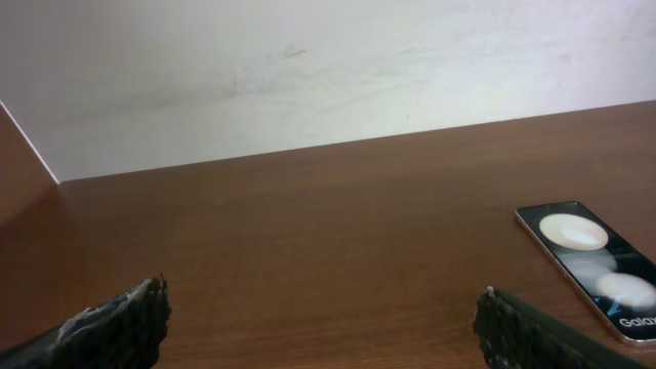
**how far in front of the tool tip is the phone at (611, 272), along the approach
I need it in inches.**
About 6.0 in along the axis.

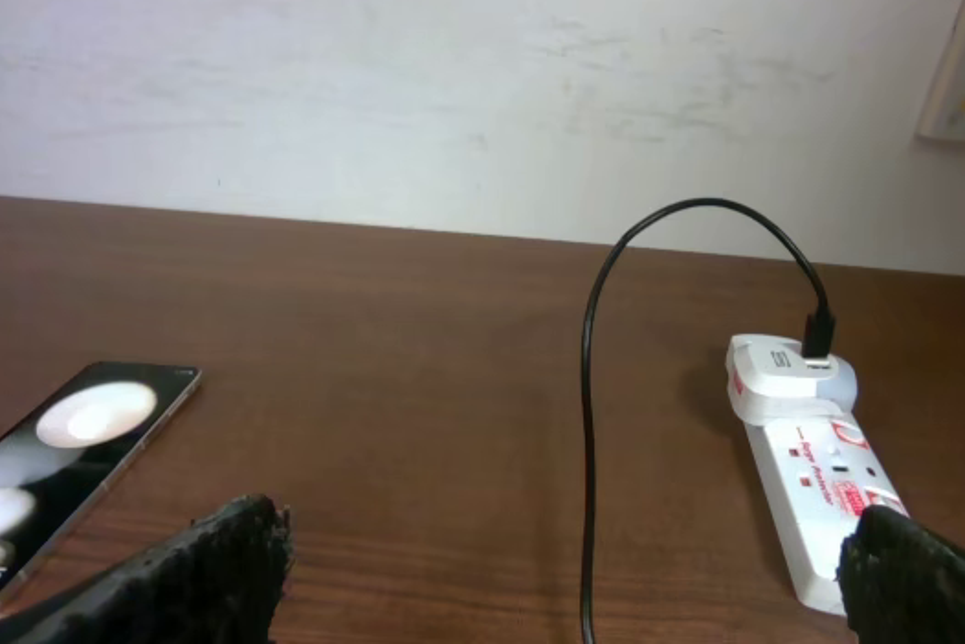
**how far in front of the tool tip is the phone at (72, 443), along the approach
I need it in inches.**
About 7.4 in along the axis.

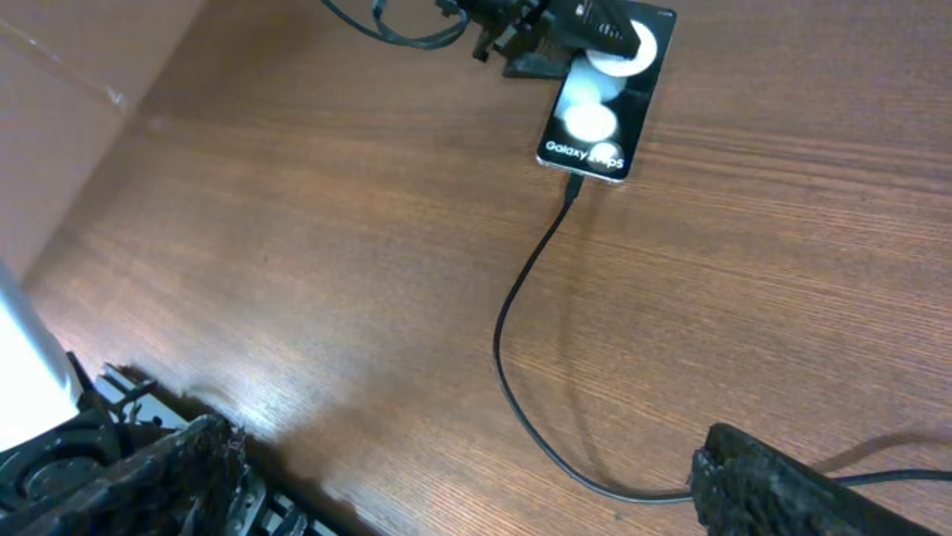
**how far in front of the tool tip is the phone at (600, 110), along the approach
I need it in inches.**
About 13.2 in along the axis.

